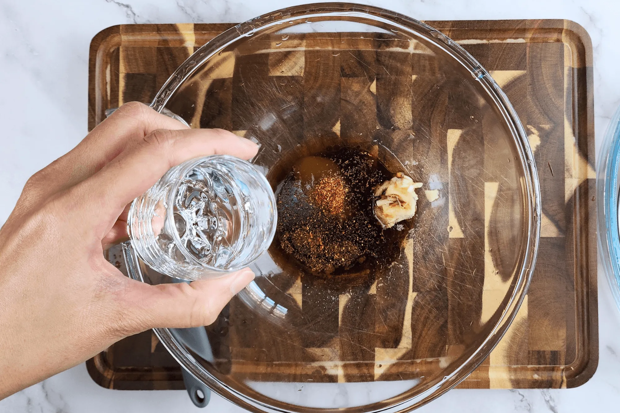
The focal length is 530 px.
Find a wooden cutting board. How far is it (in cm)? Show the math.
Location: (555, 146)
Endpoints: (90, 128), (592, 213)
Size in the image = √((592 - 90)² + (213 - 128)²) = 509 px
Physical size ≈ 43.0 cm
Depth = focal length · physical size / size in the image = 530 · 43.0 / 509 = 44.8 cm
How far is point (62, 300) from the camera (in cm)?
33.3
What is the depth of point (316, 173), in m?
0.454
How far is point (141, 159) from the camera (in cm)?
32.3
